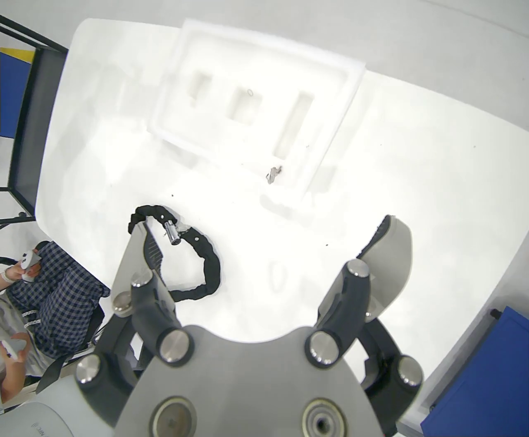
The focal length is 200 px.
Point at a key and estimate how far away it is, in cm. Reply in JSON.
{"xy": [274, 173], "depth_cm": 29.6}
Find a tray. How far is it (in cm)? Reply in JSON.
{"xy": [269, 42], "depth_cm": 28.2}
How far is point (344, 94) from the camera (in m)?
0.260
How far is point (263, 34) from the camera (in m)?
0.283
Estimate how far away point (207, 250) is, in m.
0.362
